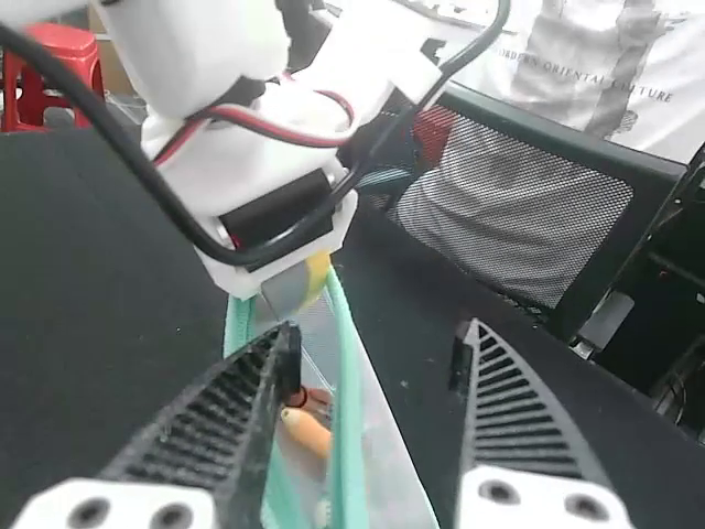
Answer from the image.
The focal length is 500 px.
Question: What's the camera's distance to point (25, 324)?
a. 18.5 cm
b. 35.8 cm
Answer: b. 35.8 cm

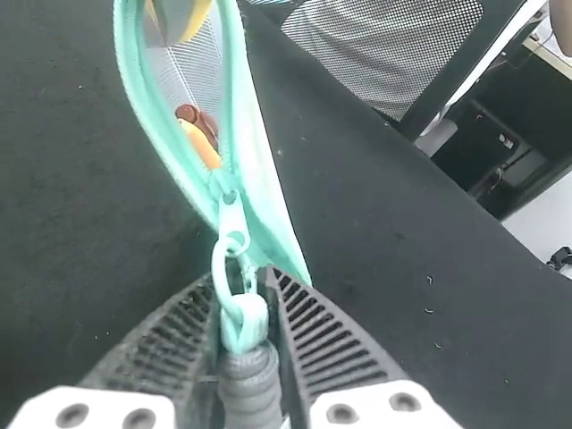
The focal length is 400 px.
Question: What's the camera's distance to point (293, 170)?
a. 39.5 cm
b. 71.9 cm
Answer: a. 39.5 cm

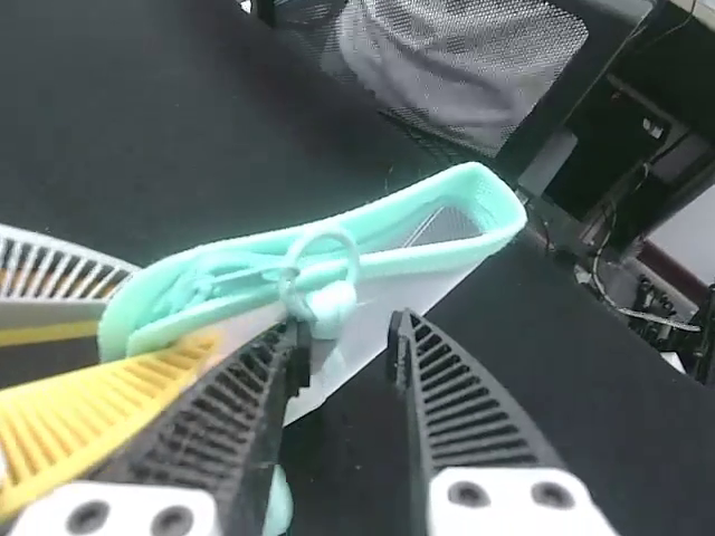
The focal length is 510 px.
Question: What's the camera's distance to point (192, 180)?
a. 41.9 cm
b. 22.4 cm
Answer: a. 41.9 cm

